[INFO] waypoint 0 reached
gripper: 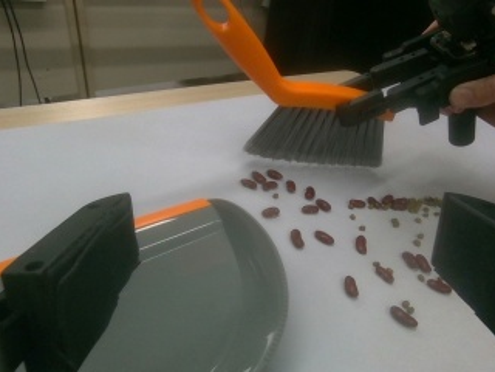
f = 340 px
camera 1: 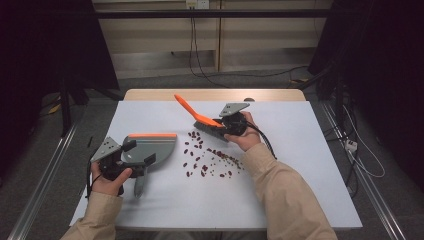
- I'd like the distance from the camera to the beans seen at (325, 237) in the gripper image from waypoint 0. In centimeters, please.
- Depth: 26 centimetres.
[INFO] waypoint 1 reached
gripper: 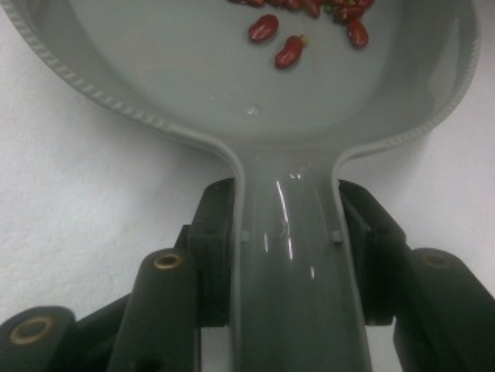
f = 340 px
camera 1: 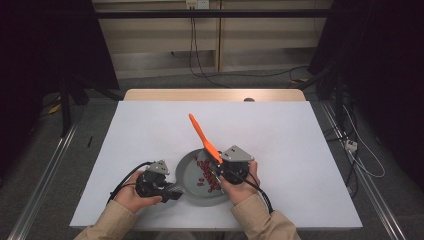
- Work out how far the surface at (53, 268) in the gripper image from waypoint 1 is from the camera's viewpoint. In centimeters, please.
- Somewhere near 10 centimetres.
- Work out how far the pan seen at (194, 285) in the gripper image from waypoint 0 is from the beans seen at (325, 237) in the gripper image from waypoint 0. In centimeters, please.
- Somewhere around 11 centimetres.
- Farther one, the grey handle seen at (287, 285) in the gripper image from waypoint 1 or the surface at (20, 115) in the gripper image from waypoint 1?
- The surface at (20, 115) in the gripper image from waypoint 1 is the more distant one.
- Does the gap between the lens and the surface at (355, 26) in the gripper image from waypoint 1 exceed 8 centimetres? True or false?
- true
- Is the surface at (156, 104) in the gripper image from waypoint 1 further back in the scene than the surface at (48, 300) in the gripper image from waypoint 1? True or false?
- true
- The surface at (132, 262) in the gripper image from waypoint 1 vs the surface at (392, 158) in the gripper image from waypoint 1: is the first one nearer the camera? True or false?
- true
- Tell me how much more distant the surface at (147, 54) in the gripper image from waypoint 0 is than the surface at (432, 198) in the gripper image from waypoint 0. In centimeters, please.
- 113 centimetres behind.
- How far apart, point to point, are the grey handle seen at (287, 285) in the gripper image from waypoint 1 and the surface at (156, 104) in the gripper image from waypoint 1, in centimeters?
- Looks like 8 centimetres.
